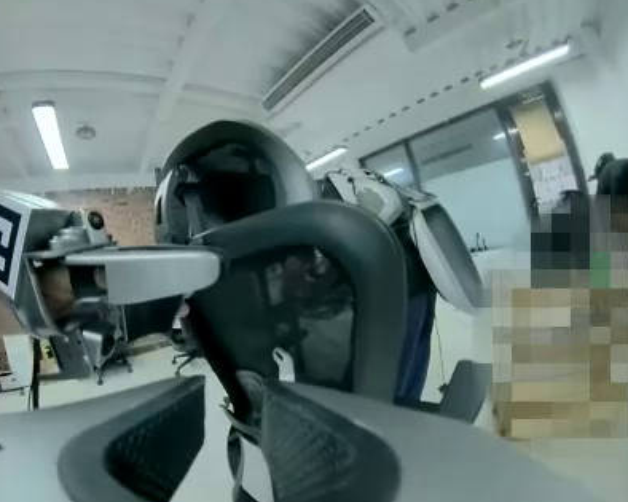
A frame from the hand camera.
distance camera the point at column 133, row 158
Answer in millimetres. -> about 2819 mm
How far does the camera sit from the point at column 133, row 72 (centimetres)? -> about 148.1 cm
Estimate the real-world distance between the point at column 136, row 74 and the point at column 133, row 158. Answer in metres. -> about 1.744 m
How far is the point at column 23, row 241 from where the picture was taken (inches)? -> about 2.9 in
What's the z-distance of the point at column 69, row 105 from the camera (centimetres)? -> about 136.9 cm
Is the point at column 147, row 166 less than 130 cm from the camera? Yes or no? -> no
